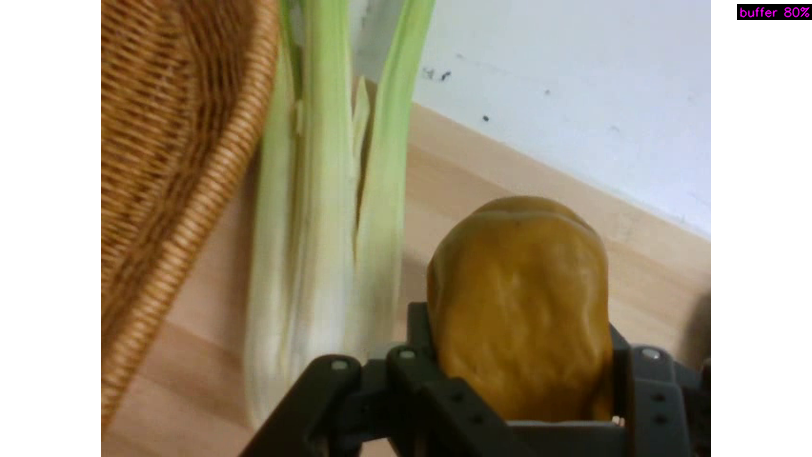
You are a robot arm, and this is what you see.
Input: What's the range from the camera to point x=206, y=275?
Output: around 25.3 cm
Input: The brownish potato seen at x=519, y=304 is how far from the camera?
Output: around 13.9 cm
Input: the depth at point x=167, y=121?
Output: around 25.7 cm
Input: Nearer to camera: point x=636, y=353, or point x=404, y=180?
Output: point x=636, y=353
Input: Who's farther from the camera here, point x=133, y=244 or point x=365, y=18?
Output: point x=365, y=18
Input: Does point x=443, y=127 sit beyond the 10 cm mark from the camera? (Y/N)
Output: Y
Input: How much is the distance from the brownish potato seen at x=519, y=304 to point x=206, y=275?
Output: around 16.1 cm
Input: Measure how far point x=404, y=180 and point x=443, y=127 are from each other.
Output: around 4.2 cm
